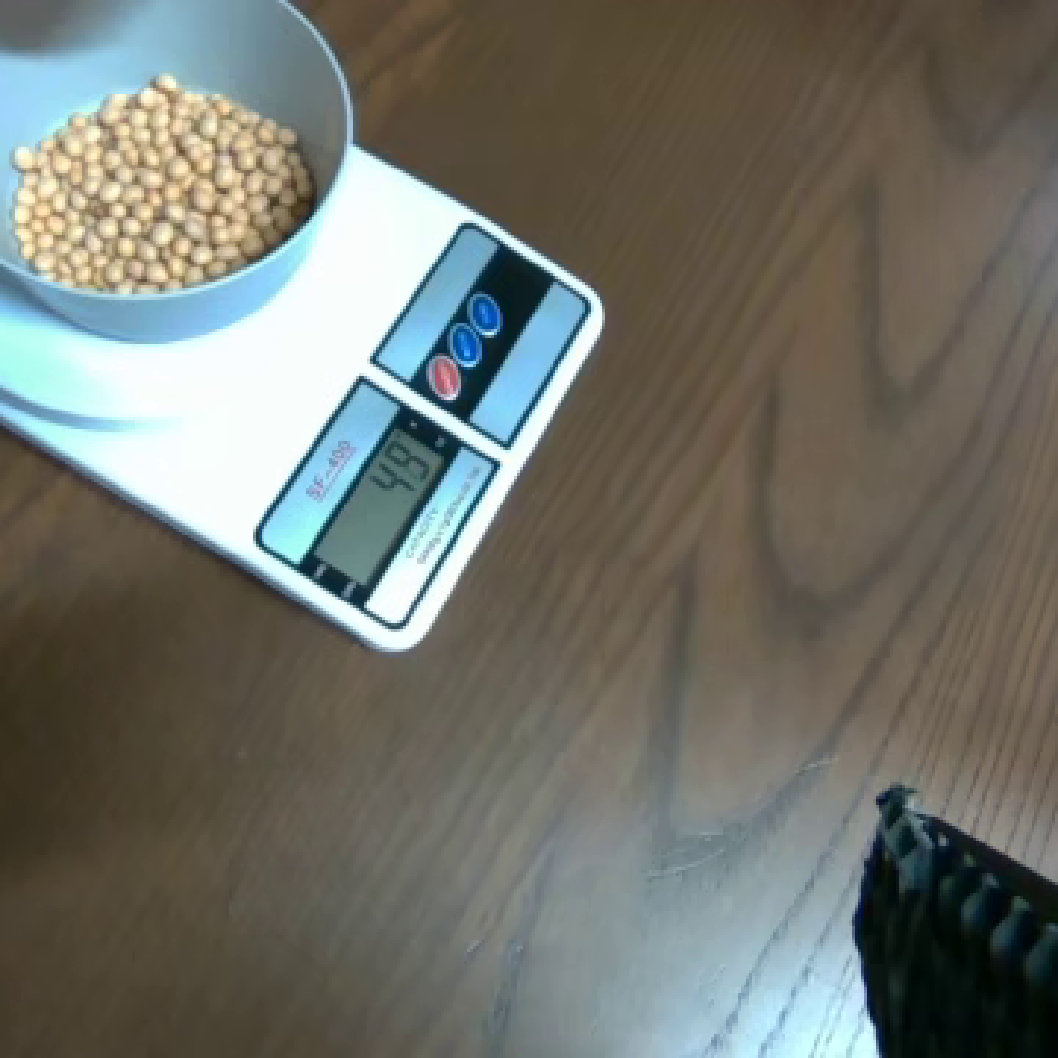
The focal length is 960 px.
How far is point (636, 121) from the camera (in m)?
0.396
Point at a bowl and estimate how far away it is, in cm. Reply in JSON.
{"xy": [36, 57], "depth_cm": 29.3}
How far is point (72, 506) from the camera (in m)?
0.317
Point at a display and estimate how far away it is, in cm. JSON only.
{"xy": [395, 483], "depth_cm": 31.3}
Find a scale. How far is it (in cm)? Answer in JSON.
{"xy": [321, 430], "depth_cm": 31.2}
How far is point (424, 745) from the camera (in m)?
0.305
